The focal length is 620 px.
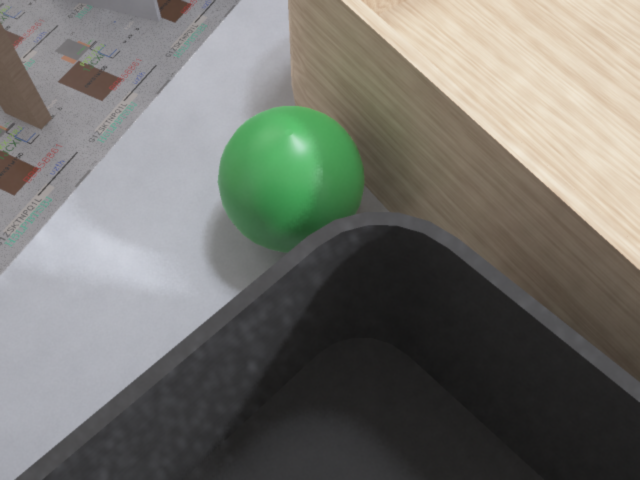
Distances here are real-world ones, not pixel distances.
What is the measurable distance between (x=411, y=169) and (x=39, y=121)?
134.4 cm

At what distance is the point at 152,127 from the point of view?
0.962 feet

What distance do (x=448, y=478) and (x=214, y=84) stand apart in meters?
0.208

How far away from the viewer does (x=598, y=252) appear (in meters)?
0.172

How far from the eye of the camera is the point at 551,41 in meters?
0.320

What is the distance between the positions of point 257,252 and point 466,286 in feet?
0.367

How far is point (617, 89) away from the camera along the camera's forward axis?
30.4cm

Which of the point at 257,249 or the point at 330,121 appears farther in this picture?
the point at 257,249

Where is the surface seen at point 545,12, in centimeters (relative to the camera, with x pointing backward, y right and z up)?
(-33.1, 12.0, 12.1)

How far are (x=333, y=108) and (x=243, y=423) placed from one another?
0.433ft

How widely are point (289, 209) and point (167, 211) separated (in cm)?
7.5

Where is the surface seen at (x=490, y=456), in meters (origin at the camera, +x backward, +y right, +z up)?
(-0.216, 0.059, -0.075)

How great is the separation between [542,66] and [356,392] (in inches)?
7.55

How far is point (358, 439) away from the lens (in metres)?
0.218

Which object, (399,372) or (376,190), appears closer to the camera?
(399,372)

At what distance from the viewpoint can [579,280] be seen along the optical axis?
185 mm

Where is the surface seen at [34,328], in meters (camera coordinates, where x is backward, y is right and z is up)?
(-0.242, -0.111, -0.034)

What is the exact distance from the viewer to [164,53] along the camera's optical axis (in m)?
1.529

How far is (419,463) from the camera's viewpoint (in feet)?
0.703

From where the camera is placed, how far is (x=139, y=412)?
5.85 inches
